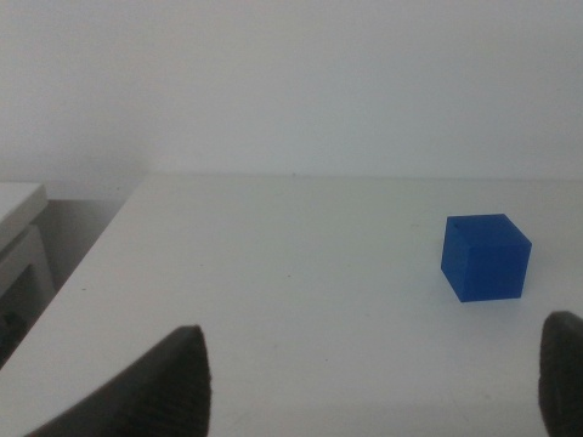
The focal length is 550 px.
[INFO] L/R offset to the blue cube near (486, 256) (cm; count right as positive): +9.2
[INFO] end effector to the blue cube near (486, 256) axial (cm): 28.3
